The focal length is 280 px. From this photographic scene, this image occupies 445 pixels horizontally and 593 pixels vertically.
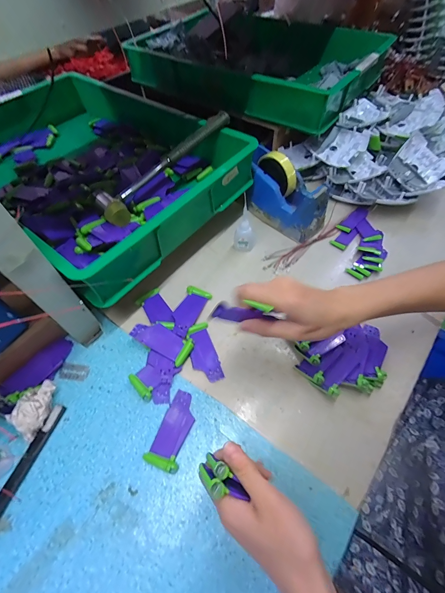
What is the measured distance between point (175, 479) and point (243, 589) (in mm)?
118

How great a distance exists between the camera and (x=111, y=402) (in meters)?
0.372

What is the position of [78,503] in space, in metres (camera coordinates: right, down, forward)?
(-0.163, 0.234, 0.312)

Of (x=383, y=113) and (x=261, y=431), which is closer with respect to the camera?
(x=261, y=431)

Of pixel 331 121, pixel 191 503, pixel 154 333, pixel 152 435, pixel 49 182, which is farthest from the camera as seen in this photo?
pixel 331 121

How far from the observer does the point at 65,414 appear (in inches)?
14.27

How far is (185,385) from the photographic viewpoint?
38.1 cm

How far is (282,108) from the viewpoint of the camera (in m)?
0.533

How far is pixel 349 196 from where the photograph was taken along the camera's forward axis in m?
0.548

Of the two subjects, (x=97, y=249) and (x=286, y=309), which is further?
(x=97, y=249)

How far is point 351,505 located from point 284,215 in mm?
427

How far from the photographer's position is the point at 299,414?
1.185ft

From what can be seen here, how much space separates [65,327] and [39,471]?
0.570ft

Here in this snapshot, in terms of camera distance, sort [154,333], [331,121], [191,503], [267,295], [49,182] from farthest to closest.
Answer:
[331,121] → [49,182] → [154,333] → [191,503] → [267,295]

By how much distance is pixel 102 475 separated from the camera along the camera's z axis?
327mm

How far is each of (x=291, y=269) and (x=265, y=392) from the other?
0.219m

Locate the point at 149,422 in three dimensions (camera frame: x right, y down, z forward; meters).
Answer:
(-0.095, 0.163, 0.357)

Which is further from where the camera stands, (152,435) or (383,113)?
(383,113)

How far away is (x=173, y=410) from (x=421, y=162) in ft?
2.005

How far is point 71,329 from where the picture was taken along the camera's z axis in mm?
384

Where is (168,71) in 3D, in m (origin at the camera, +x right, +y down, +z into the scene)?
(-0.122, -0.507, 0.622)

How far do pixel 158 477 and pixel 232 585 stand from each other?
0.405ft

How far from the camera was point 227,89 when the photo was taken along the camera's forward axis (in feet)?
1.877
